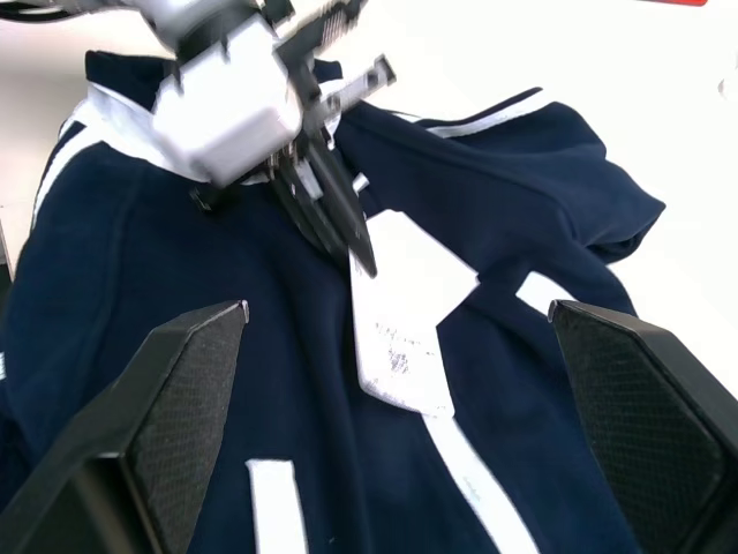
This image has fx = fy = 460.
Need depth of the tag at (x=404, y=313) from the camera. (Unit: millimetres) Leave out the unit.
222

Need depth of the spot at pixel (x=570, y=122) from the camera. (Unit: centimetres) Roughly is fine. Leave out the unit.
30

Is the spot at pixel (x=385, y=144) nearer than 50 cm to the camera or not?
yes

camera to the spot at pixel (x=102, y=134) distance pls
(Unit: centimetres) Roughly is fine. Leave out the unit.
24

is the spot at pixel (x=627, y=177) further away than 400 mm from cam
no

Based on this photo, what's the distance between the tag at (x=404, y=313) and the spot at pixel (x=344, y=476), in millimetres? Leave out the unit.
86

